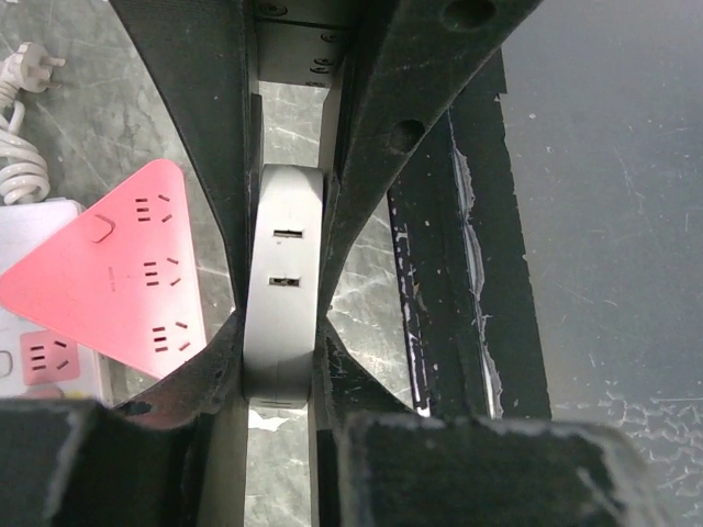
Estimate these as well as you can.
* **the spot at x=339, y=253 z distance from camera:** 135 millimeters
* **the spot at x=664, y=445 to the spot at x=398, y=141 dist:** 464 millimeters
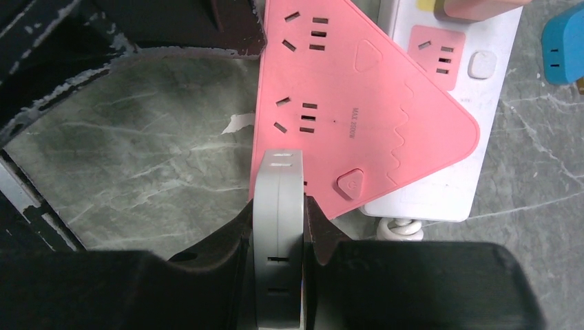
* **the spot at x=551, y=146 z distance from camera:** 281 millimeters
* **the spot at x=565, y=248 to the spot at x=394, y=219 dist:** 266 millimeters
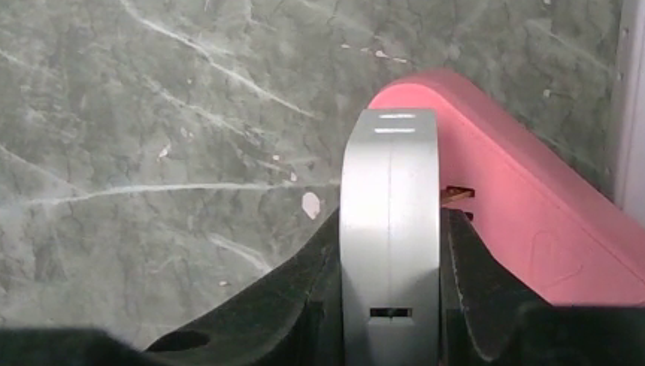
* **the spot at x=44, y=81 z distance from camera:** 201 millimeters
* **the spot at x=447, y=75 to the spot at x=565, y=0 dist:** 46 millimeters
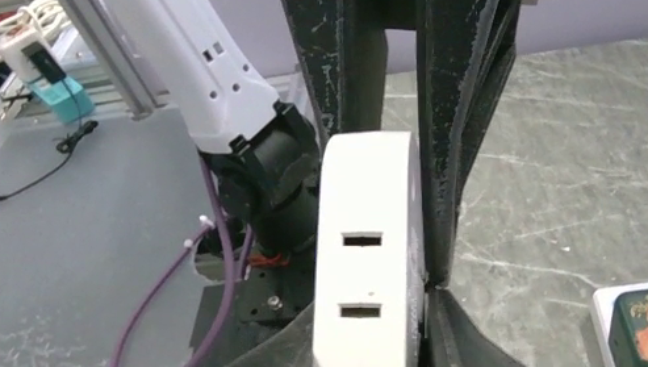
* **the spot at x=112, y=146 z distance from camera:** 788 millimeters
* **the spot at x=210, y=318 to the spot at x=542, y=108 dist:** 412 millimeters
